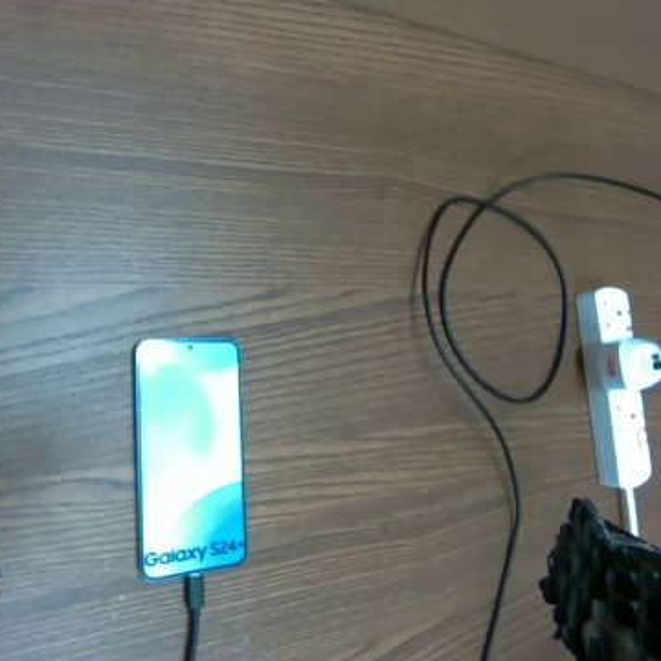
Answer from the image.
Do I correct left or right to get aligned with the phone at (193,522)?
Left.
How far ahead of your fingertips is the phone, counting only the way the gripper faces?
23.5 cm.
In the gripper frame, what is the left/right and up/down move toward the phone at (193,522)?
6.0 cm to the left, 22.1 cm down.
